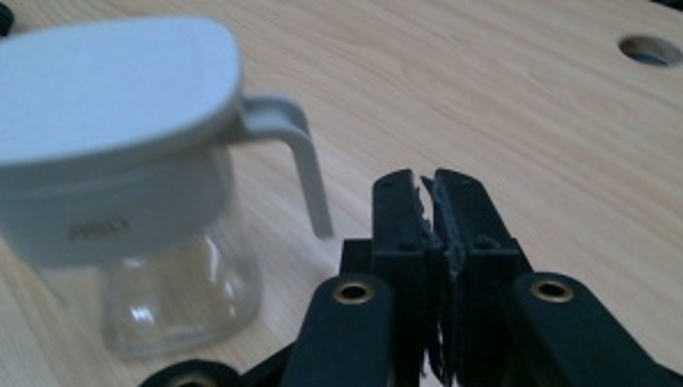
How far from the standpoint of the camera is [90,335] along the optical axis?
0.749 feet

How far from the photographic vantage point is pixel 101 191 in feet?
0.489

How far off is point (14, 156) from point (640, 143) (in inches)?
12.59

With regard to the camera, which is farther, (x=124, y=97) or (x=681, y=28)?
(x=681, y=28)

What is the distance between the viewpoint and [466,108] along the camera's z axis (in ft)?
1.084

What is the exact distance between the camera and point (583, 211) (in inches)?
10.38

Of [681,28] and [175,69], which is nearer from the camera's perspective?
[175,69]

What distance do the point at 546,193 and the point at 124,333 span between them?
221mm

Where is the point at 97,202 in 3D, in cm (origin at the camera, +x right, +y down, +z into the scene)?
(-7.1, 0.2, 15.2)

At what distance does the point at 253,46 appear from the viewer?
0.395 m

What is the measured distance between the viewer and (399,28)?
1.340ft

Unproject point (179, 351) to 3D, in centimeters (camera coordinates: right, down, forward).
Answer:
(-6.8, 6.8, 22.2)

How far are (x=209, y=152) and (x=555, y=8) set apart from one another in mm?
382

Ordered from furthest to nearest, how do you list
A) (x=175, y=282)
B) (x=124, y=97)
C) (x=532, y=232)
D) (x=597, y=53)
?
1. (x=597, y=53)
2. (x=532, y=232)
3. (x=175, y=282)
4. (x=124, y=97)

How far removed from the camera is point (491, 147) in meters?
0.303

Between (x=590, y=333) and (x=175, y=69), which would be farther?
(x=175, y=69)

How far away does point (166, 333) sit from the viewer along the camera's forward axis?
21.7 centimetres

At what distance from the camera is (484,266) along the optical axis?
2.95 inches

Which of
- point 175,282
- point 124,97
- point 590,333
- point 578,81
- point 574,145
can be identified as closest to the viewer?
point 590,333

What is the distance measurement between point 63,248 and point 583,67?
0.353 meters

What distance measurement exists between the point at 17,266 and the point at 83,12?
0.900ft

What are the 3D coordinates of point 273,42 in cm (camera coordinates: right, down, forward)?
(-5.3, -12.1, 39.8)

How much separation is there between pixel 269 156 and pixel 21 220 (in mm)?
164
